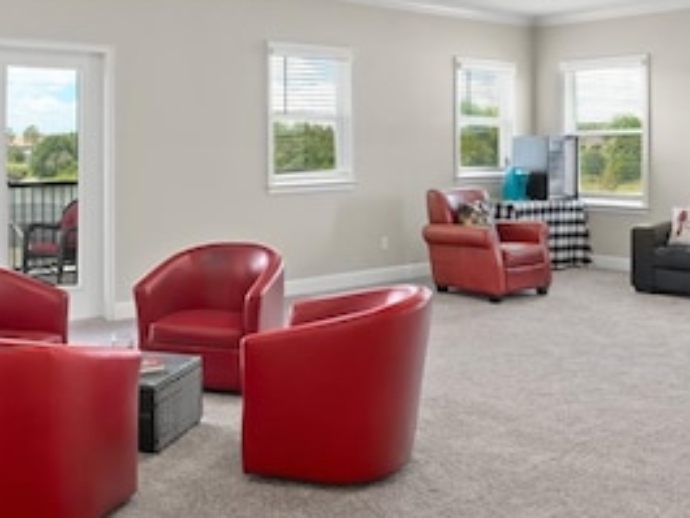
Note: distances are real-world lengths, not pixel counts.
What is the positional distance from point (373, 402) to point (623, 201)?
6.52 m

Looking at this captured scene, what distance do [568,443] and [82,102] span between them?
4035mm

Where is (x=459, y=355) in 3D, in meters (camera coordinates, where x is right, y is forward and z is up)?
(0.68, 5.76, -0.57)

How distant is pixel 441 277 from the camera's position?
799 cm

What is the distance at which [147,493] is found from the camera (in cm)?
346

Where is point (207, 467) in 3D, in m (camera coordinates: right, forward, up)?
(-0.56, 3.75, -0.83)

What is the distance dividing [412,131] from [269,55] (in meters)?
1.89

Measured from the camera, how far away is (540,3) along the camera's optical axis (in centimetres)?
887

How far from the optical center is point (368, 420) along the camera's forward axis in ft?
11.6

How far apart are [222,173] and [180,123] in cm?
56

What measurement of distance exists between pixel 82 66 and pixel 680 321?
4664 millimetres

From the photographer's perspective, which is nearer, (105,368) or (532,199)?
(105,368)

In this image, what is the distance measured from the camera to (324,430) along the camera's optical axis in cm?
351

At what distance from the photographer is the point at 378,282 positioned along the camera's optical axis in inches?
337

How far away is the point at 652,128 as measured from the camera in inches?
356

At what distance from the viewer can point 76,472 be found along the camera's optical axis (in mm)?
3016

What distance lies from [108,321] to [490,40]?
5103 mm

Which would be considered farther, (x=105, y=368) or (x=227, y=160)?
(x=227, y=160)

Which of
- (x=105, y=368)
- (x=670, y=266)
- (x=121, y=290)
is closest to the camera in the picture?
(x=105, y=368)

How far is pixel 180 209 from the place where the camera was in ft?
22.8

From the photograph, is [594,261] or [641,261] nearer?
[641,261]

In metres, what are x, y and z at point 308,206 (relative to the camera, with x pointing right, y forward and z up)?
(-0.33, 7.93, 0.46)

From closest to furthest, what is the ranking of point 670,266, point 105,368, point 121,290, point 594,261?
point 105,368, point 121,290, point 670,266, point 594,261
